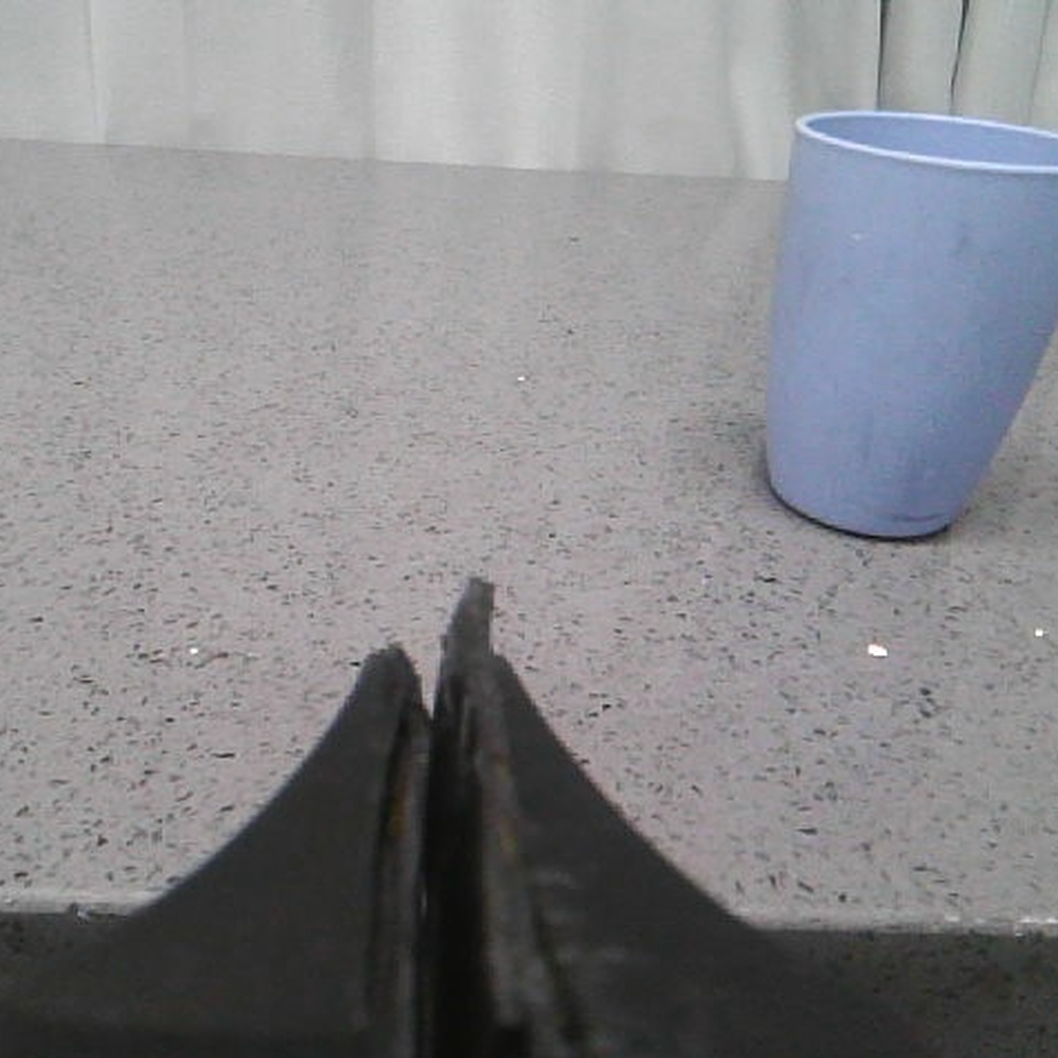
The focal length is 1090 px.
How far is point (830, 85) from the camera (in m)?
0.74
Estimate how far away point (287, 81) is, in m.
0.73
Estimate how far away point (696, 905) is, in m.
0.07
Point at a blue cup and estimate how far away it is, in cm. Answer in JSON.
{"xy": [925, 323], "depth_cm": 27.0}
